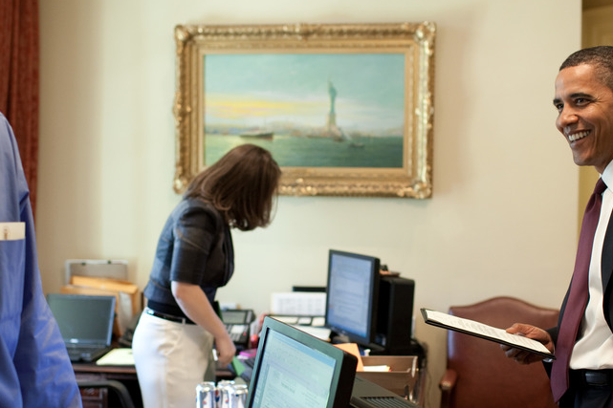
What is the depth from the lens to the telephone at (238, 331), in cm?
358.4
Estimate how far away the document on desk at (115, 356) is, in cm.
332.2
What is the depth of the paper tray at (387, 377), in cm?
222.9
